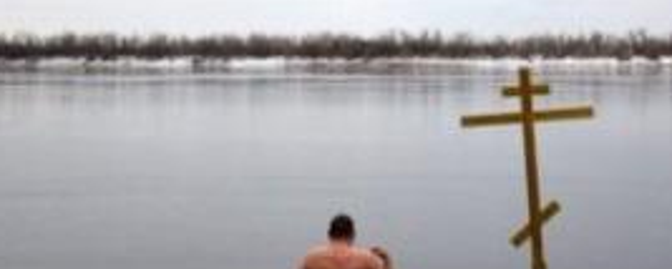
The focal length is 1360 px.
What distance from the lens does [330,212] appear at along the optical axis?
837 inches

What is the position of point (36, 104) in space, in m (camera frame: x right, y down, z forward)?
(-10.41, -1.06, 48.30)

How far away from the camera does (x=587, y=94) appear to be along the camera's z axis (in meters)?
55.9

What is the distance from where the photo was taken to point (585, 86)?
6474cm

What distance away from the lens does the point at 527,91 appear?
47.3 ft

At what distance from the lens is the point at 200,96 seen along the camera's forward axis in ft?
179

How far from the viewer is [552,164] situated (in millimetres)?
28444

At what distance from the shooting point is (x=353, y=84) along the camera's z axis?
67863 mm

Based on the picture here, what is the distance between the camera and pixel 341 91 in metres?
58.5

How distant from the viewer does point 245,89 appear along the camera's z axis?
62323mm

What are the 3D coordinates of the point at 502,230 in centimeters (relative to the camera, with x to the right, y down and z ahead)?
(240, 138, 1959)
